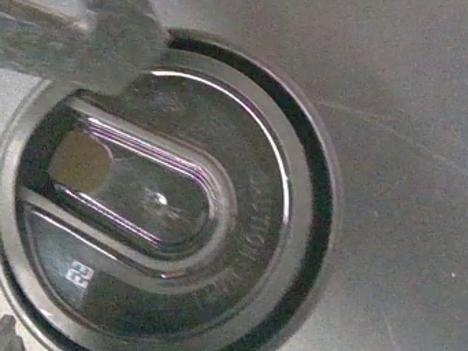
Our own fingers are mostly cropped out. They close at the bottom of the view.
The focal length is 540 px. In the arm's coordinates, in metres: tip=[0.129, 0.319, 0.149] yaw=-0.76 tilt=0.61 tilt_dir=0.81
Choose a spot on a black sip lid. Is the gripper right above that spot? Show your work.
Black sip lid: pixel (160, 228)
Where the gripper would land: (254, 331)
Error right in the image ≈ -0.021 m
Error up in the image ≈ 0.022 m
Image right, in the arm's axes = (cos(yaw), sin(yaw)) = (cos(-0.76), sin(-0.76)) = (0.725, -0.689)
Image up, in the arm's axes = (-sin(yaw), cos(yaw)) = (0.689, 0.725)
Move = error right · image right + error up · image up = -0.021 · (0.725, -0.689) + 0.022 · (0.689, 0.725) = (0.000, 0.030) m
Goal = tip + move = (0.129, 0.319) + (0.000, 0.030) = (0.129, 0.349) m
Length of the move = √(0.000² + 0.030²) = 0.030 m
Lined up (within 0.02 m)? 0.030 ≥ 0.02, so no
